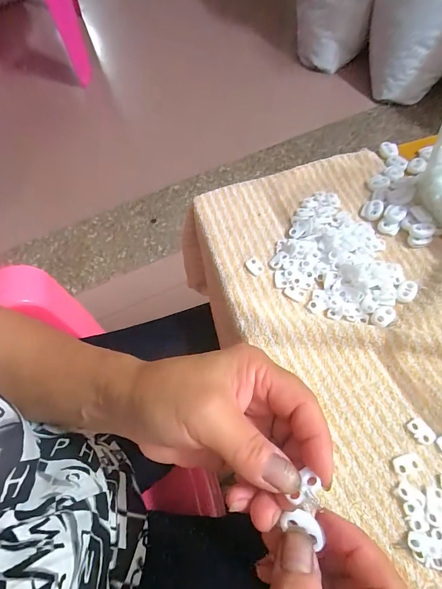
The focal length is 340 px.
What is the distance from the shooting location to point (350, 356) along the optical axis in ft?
0.917

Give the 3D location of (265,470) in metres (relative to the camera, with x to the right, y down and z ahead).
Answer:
(0.021, 0.085, 0.155)

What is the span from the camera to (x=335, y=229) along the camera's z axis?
336 millimetres

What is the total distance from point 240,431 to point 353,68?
180.7 centimetres

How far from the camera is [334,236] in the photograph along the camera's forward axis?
32.6 centimetres

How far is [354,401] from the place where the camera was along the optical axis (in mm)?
260

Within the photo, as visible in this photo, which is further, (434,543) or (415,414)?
(415,414)

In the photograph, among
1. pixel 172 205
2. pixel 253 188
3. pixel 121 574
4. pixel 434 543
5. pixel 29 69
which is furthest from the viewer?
pixel 29 69

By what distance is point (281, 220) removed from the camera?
1.170 feet

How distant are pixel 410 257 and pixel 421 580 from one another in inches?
10.07

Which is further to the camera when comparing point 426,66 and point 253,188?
point 426,66

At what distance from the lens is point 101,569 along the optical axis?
198mm

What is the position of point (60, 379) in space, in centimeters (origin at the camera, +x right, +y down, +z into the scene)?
(-10.5, 5.6, 21.5)

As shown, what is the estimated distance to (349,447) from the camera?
243 mm

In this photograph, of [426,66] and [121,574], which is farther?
[426,66]

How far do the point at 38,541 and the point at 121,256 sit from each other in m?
0.876

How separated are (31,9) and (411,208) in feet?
6.119

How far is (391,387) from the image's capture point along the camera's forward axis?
265mm

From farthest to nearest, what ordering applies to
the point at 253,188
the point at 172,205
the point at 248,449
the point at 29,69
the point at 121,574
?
the point at 29,69, the point at 172,205, the point at 253,188, the point at 121,574, the point at 248,449

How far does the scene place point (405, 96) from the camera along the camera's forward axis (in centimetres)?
128.8

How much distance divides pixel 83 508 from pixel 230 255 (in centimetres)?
24.0

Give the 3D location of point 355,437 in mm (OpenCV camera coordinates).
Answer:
(101, 109, 247)
